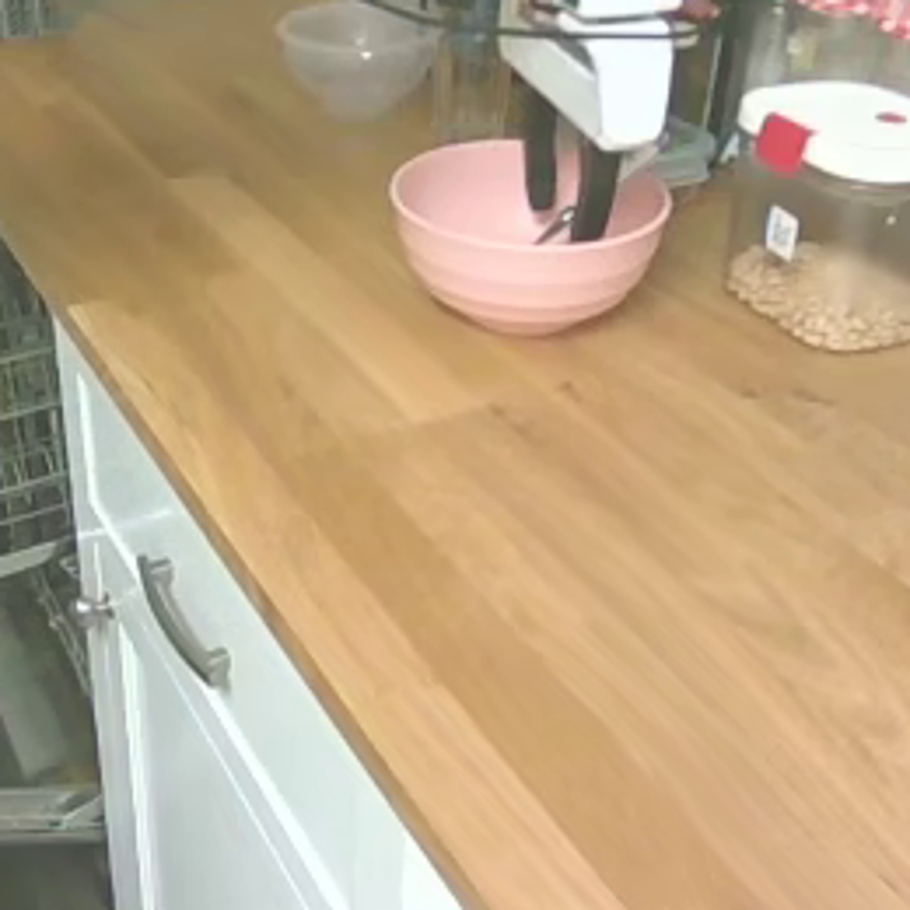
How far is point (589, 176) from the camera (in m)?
0.866
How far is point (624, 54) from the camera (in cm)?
78.8
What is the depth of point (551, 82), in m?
0.883
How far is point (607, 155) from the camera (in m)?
0.858
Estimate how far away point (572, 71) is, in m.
0.847
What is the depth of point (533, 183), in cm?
97.1
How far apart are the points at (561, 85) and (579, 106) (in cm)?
3.1
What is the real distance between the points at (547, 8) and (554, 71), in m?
0.045
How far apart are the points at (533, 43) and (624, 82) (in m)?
0.127
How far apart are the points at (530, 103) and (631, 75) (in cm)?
16.0
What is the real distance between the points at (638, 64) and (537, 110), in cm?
15.6
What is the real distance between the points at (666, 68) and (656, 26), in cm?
2.5
